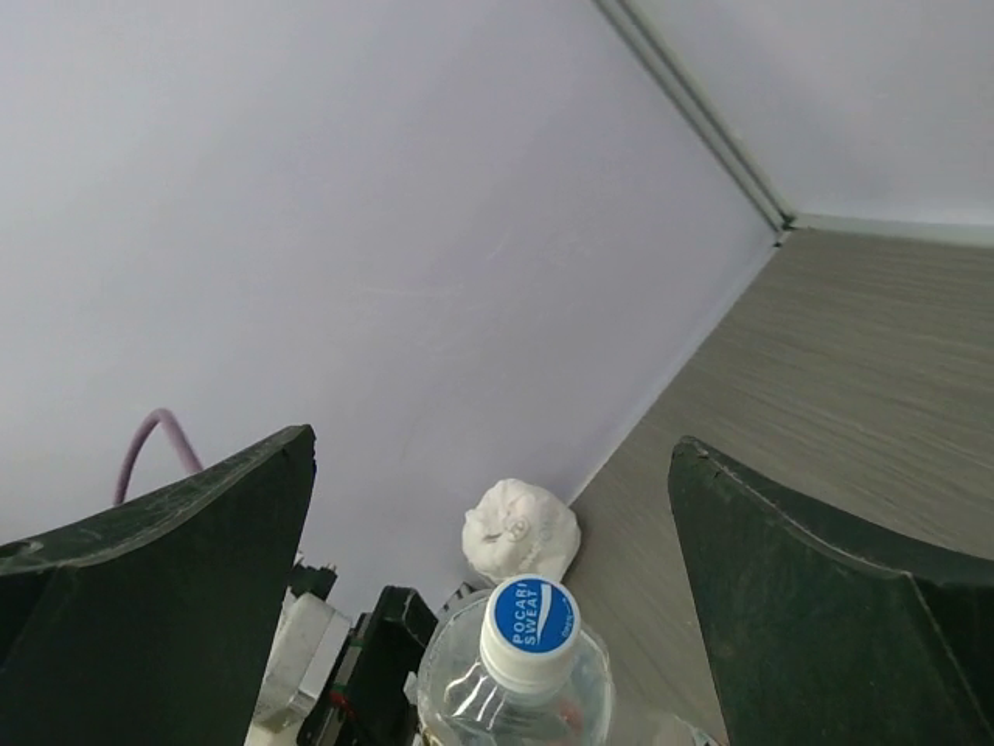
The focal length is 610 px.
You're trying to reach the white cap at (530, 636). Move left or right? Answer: Right
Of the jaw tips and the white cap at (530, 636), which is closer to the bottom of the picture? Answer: The white cap at (530, 636)
